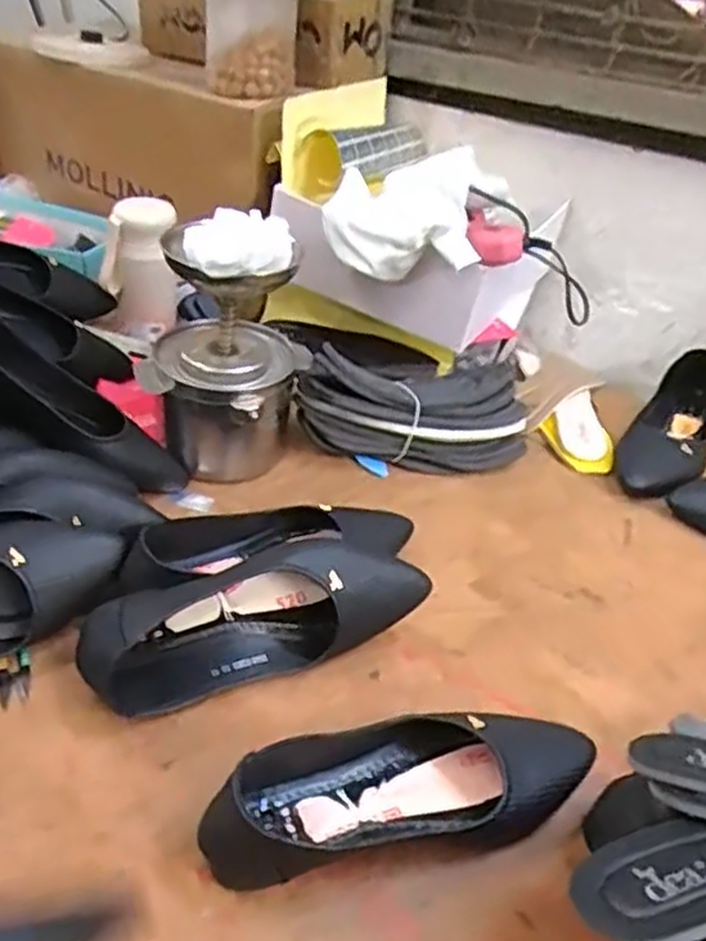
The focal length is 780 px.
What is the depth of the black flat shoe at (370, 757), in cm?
50.1
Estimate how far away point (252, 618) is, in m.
0.549
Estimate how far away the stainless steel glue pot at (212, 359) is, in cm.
79.1
